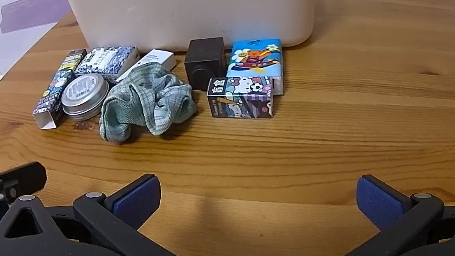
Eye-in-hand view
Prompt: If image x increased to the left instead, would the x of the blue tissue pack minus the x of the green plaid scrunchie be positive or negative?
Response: negative

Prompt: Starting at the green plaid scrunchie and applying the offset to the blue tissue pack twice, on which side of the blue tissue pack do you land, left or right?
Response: right

